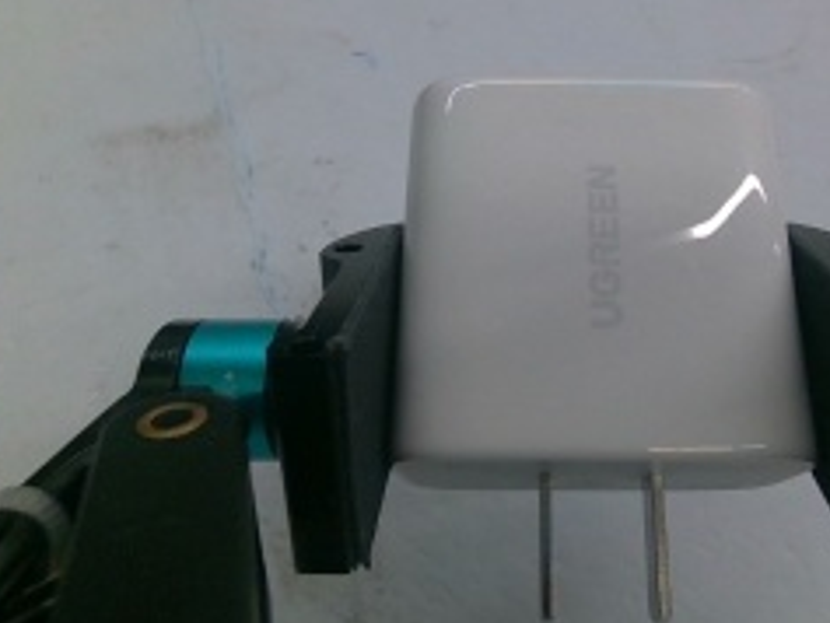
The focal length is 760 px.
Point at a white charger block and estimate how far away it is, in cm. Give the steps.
Position in the image: (600, 372)
Edges: (404, 285), (789, 285)
Apparent size = 789 − 404 = 385 px
True size ≈ 4.8 cm
Depth = focal length × true size ÷ apparent size = 760 × 4.8 ÷ 385 = 9.5 cm
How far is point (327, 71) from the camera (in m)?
0.189
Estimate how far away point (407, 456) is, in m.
0.087
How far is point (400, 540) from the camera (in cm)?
13.1
